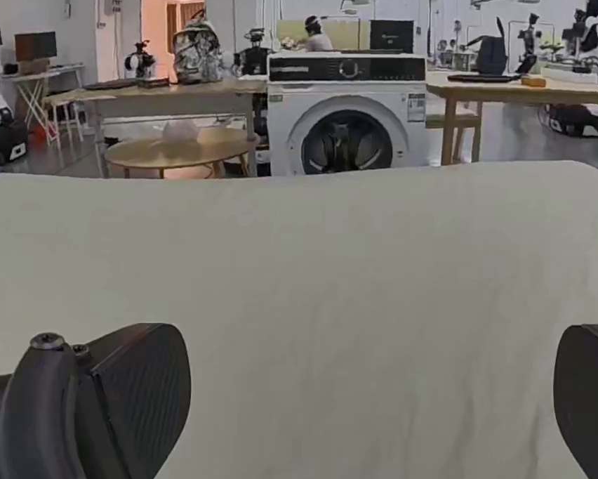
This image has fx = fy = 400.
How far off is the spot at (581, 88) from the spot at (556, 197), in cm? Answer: 101.6 centimetres
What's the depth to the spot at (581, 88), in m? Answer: 1.326 metres
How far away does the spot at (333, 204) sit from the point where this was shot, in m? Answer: 0.821 metres
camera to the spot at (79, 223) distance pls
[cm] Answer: 75.8 centimetres
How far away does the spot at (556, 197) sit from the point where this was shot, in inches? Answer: 29.7 inches
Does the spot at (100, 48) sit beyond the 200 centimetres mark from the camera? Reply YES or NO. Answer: YES
